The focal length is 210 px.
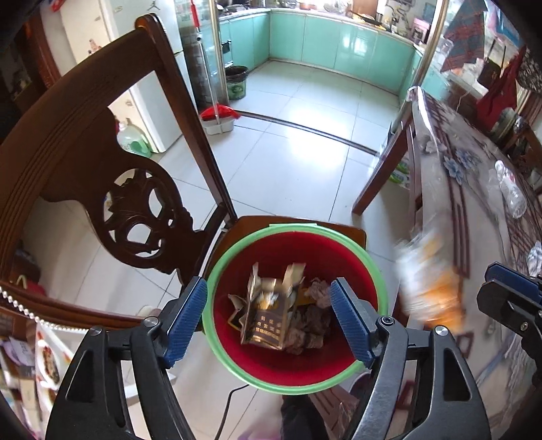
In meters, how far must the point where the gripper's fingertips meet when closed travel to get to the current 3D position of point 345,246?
0.186

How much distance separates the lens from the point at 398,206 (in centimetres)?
106.6

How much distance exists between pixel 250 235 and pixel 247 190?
2.814 ft

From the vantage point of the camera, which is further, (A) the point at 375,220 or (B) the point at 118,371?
(A) the point at 375,220

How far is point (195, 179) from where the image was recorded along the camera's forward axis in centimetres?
117.1

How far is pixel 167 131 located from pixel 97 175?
126.1 centimetres

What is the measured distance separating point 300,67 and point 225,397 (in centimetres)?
298.6

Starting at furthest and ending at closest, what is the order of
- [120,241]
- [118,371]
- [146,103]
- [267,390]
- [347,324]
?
[146,103]
[120,241]
[267,390]
[347,324]
[118,371]

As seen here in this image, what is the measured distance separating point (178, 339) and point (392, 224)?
3.915 ft

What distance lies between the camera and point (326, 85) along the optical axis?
1738mm

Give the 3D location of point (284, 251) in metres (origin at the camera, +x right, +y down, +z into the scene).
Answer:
(0.027, 0.046, 0.328)

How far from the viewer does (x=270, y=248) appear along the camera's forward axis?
319 mm

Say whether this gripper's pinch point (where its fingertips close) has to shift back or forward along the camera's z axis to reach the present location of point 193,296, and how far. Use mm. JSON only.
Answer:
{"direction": "back", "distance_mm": 37}

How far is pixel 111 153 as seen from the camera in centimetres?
20.2

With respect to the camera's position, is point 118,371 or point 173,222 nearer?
point 118,371

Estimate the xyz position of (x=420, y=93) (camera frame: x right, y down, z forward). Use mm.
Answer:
(461, -389, 404)

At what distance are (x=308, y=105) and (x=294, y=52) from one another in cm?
112.6

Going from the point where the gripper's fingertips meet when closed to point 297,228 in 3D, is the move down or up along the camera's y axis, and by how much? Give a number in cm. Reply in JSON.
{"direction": "up", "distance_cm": 2.5}

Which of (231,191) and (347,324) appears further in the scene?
(231,191)

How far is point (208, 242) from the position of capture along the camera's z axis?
18.74 inches

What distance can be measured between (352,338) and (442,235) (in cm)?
24.5

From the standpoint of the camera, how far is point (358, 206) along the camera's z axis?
1.001m

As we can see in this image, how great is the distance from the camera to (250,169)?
1.196m

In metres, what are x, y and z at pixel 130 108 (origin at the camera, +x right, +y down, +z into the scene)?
(-0.829, -0.694, 0.918)

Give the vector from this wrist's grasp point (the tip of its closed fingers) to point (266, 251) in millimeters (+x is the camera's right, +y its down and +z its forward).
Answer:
(-1, 11, 190)

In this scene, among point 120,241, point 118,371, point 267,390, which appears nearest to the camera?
point 118,371

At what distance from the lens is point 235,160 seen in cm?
123.0
